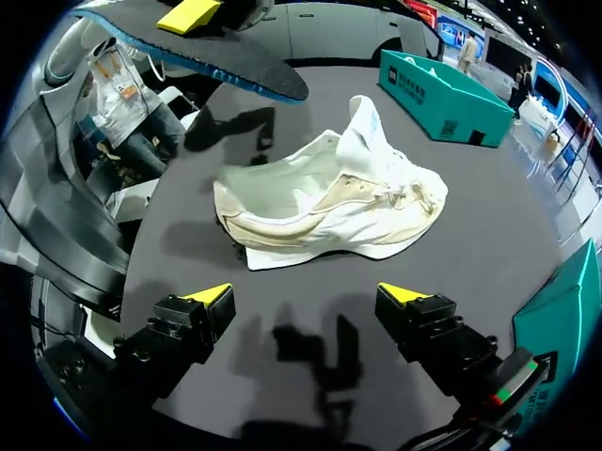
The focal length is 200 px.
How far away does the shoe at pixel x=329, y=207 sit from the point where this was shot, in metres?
Looks like 0.166 metres.
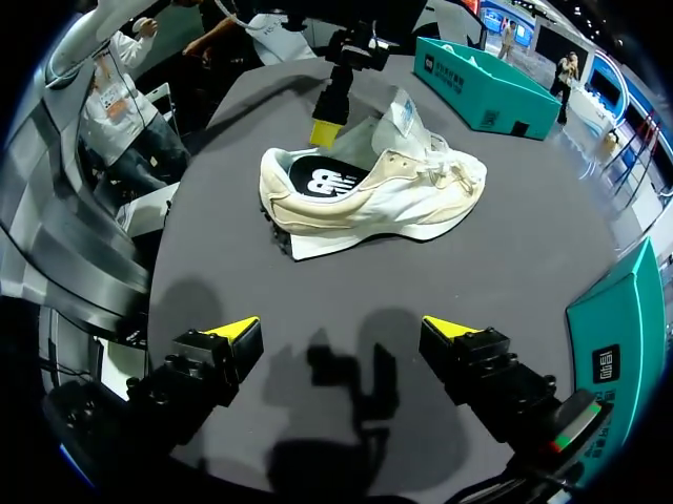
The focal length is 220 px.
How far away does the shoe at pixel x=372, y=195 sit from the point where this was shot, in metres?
Looks like 0.193 metres.
